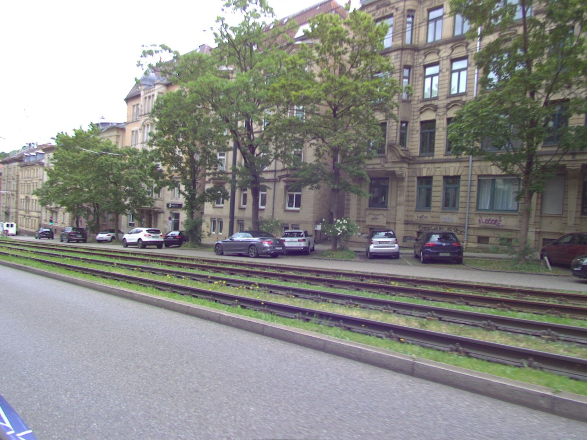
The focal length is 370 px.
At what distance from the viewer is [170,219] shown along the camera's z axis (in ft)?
121

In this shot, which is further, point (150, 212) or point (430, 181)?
point (150, 212)

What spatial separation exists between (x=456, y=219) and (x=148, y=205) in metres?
28.4

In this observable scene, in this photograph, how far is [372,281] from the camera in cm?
1002

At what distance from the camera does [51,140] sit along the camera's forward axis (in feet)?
131

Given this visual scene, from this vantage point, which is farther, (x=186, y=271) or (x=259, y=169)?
(x=259, y=169)

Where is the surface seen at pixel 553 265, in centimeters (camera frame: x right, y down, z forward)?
(949, 162, 1362)

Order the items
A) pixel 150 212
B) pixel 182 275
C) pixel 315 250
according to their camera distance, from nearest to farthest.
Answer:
pixel 182 275 → pixel 315 250 → pixel 150 212

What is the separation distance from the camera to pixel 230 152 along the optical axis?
97.9ft

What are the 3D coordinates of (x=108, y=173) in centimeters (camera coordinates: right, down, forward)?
(-2019, -490, 3945)

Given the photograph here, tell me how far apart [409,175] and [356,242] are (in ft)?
18.3

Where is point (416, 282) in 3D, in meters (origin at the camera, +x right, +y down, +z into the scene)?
(3.06, 1.52, 9.16)

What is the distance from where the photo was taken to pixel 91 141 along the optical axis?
130 ft

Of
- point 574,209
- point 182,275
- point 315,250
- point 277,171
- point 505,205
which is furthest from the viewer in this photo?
point 277,171

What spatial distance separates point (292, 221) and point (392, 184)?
29.2 ft

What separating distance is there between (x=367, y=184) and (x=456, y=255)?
1025 cm

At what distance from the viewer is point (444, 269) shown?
14771mm

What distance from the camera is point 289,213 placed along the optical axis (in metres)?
29.9

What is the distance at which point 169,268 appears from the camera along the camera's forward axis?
42.6 ft

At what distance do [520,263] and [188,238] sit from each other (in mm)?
22392

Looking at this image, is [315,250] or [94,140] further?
[94,140]

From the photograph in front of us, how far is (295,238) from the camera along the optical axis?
21187 millimetres

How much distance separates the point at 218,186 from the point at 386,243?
21213 mm
